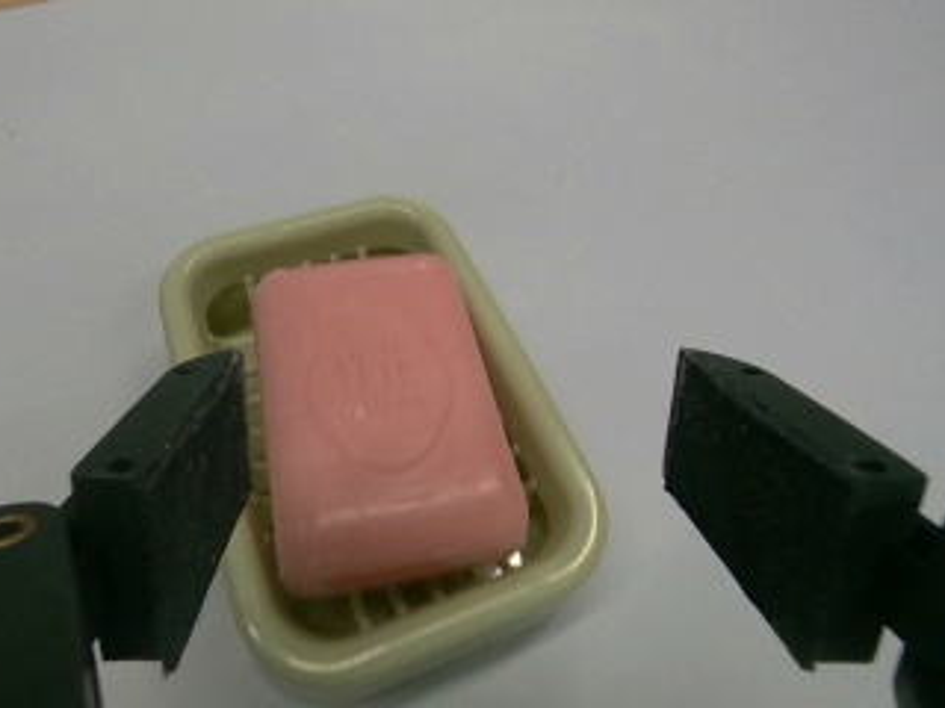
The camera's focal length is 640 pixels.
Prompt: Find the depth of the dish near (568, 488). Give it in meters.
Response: 0.148 meters.

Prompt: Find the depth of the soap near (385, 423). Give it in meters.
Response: 0.143 meters.

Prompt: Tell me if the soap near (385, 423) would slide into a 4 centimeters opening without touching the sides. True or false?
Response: False.

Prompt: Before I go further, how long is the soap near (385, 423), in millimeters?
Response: 81 millimeters.

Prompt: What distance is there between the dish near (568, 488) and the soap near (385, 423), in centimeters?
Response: 4.5 centimeters.

